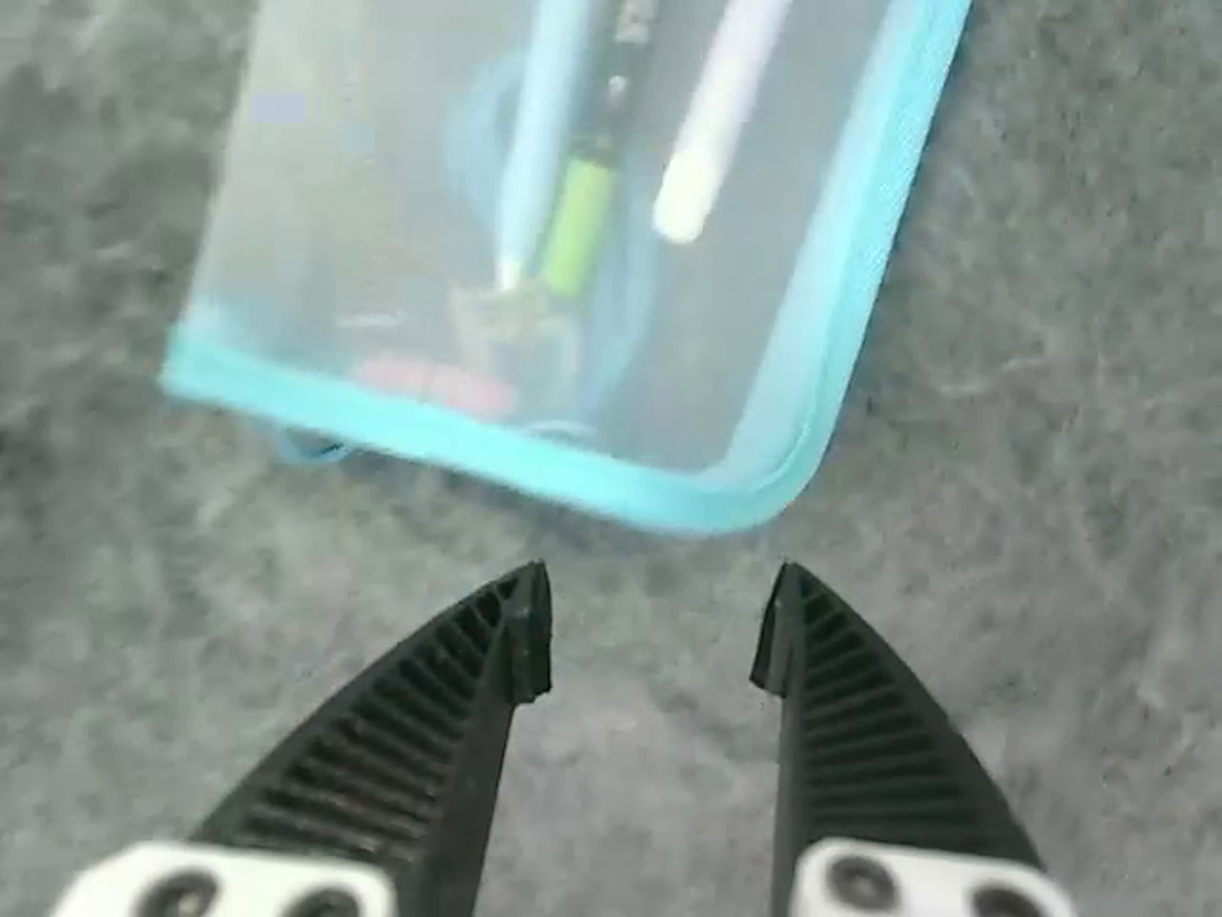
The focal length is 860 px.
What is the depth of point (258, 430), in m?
0.198
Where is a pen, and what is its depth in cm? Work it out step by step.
Pixel: (722, 100)
Endpoints: (689, 105), (743, 125)
Span in the image = sqrt((743 - 689)^2 + (125 - 105)^2) = 58 px
Actual span: about 1.2 cm
Distance = focal length * actual span / span in the image = 860 * 1.2 / 58 = 17.8 cm
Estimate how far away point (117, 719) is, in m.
0.210
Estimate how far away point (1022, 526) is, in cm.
21.2
